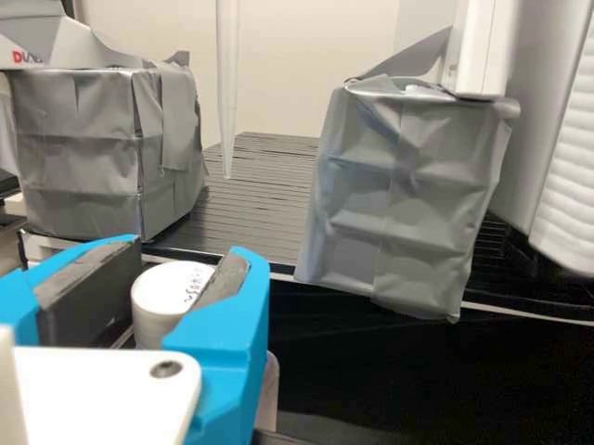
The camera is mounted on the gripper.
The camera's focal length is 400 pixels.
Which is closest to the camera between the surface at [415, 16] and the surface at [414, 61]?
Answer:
the surface at [414, 61]
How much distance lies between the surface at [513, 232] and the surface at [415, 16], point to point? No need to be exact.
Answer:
about 27 centimeters
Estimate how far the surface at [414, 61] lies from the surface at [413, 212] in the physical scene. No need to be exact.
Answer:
about 10 centimeters
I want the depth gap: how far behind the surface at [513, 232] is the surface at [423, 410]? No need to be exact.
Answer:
about 14 centimeters
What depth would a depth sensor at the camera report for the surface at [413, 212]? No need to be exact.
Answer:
about 21 centimeters
